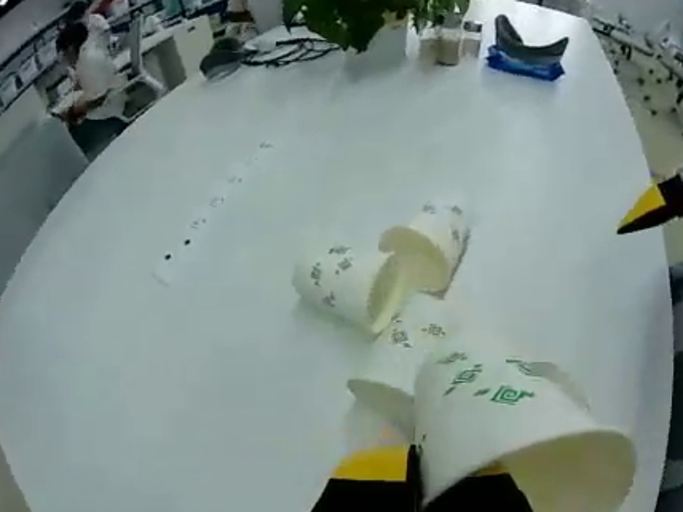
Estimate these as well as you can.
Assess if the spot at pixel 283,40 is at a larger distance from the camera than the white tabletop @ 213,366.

Yes.

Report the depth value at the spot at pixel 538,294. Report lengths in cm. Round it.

29 cm.

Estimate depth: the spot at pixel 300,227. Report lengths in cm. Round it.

39 cm.

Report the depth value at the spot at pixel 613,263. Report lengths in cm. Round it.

29 cm.

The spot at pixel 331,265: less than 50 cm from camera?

Yes.

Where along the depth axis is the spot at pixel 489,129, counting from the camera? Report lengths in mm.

460 mm.

